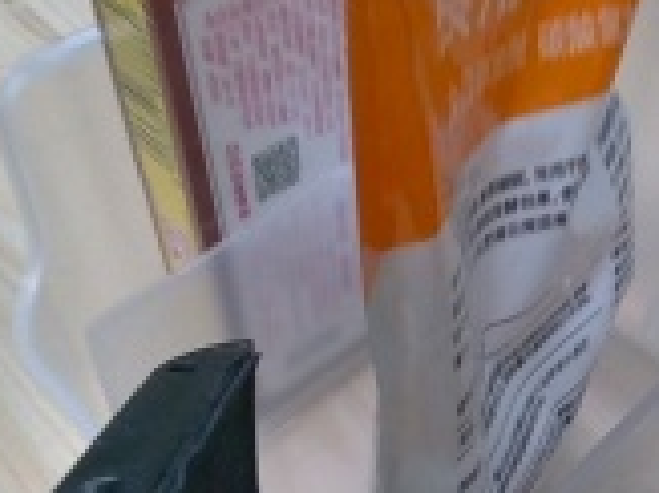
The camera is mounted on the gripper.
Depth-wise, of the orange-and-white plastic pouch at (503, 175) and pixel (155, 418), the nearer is pixel (155, 418).
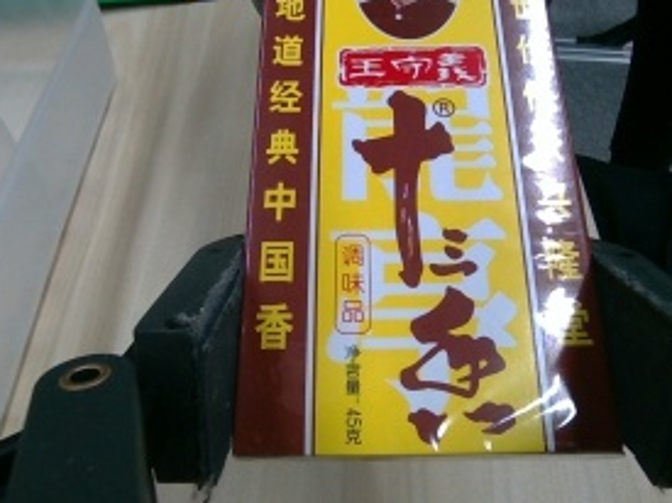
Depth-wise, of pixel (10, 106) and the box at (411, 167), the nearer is the box at (411, 167).
